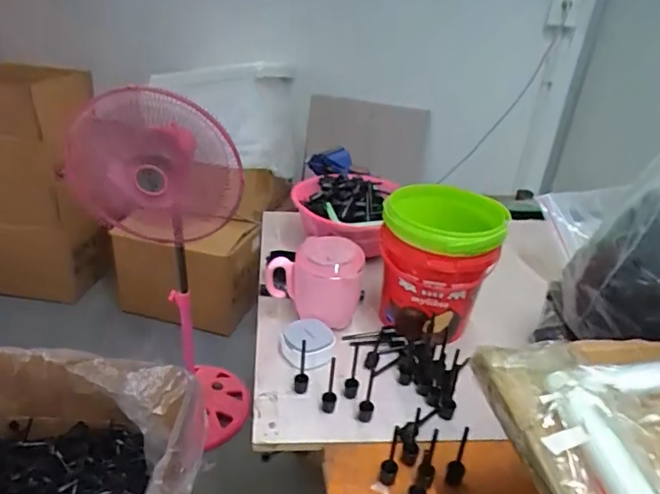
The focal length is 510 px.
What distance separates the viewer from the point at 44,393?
37.15 inches

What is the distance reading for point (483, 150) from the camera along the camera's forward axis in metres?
1.565

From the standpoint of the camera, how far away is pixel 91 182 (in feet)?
3.646

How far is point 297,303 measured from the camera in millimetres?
606

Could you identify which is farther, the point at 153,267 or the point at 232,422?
the point at 153,267

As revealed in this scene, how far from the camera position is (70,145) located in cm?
107.2

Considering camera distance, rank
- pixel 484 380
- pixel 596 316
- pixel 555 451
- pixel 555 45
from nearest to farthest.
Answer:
1. pixel 555 451
2. pixel 484 380
3. pixel 596 316
4. pixel 555 45

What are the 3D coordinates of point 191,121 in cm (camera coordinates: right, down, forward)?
(-26.0, -23.5, 95.4)

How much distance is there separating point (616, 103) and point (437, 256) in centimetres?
145.3

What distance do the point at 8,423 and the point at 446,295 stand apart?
0.880 m

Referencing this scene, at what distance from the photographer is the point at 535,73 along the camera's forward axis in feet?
5.080

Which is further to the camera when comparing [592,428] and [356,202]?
[356,202]

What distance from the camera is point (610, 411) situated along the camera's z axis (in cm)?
31.9

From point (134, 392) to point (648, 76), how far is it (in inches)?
66.84

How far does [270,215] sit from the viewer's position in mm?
872

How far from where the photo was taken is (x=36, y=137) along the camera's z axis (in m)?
1.529

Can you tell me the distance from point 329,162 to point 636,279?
56.3 centimetres

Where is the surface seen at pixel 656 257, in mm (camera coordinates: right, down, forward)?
(261, 9, 407)

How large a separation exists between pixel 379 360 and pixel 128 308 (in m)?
1.388

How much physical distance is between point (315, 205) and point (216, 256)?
33.23 inches

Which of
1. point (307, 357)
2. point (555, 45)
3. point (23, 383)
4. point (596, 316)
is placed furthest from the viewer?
point (555, 45)

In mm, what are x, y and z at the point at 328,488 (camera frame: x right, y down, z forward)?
(-1, 202, 424)
